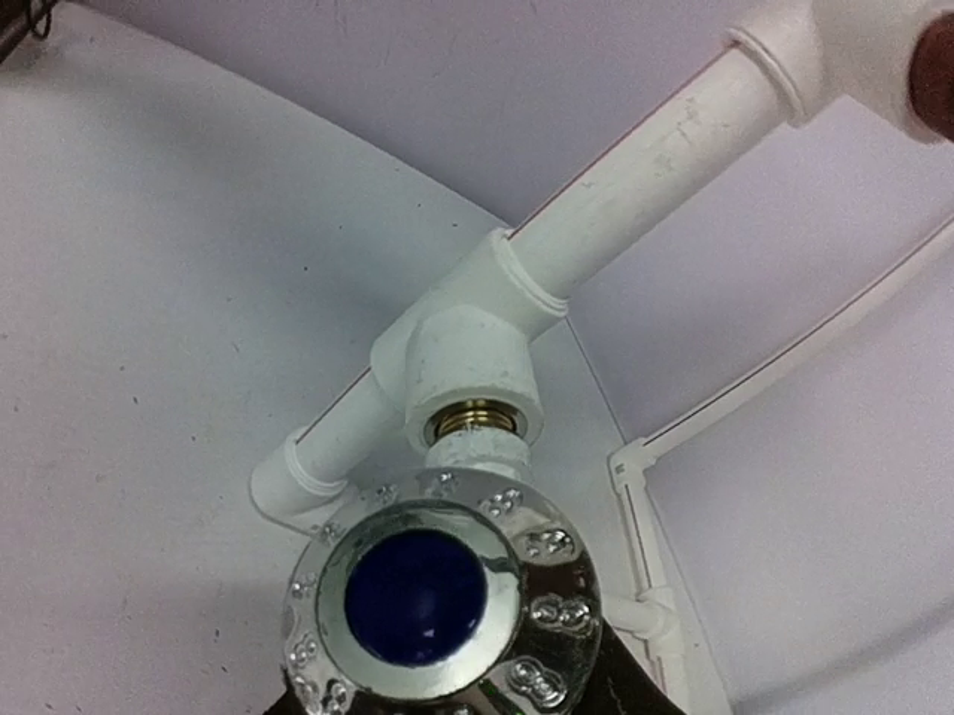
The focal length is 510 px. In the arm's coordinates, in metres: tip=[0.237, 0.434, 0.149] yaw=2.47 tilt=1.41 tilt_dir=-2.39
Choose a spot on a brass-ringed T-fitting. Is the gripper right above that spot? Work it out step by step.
Brass-ringed T-fitting: at (464, 359)
Spot straight below the gripper: (218, 692)
Error right in the picture ≈ -0.013 m (measured parallel to the ground, though from here the point appears right of the landing spot)
Error up in the picture ≈ 0.063 m
Picture right, in the arm's axes = (cos(yaw), sin(yaw)) = (cos(2.47), sin(2.47)) = (-0.783, 0.622)
Picture up, in the arm's axes = (-sin(yaw), cos(yaw)) = (-0.622, -0.783)
Move = error right * picture right + error up * picture up = -0.013 * (-0.783, 0.622) + 0.063 * (-0.622, -0.783) = (-0.029, -0.057) m
New position = tip + move = (0.237, 0.434) + (-0.029, -0.057) = (0.208, 0.377) m
Length of the move = sqrt((-0.029)^2 + (-0.057)^2) = 0.064 m
Lined up (within 0.02 m)? 0.064 >= 0.02, so no
